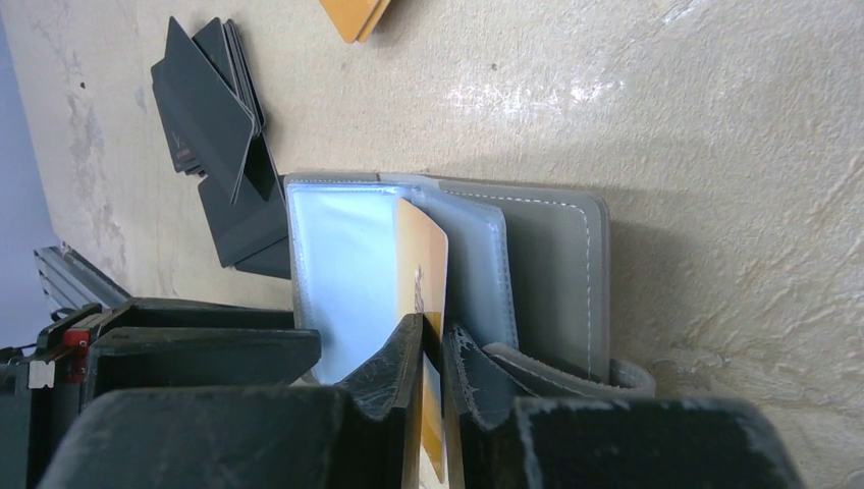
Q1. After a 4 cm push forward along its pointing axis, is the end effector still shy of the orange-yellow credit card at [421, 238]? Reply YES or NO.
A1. NO

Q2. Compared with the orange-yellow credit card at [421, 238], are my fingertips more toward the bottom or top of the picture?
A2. bottom

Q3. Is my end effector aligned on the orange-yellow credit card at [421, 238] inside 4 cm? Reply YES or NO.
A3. YES

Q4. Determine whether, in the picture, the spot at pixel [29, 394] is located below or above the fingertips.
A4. below

